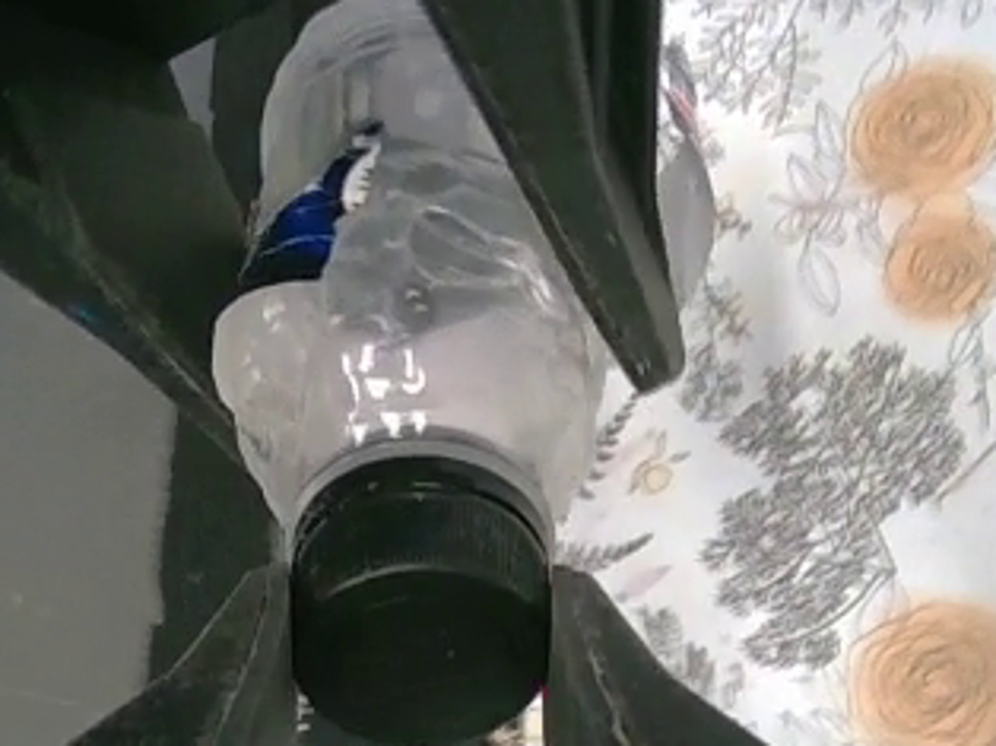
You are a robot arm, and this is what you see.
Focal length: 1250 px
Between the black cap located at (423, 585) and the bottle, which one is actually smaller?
the black cap
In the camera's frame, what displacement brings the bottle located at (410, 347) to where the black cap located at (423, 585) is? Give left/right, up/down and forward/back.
right 0.2 centimetres, then down 2.6 centimetres, then back 2.1 centimetres
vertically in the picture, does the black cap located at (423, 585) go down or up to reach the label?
up
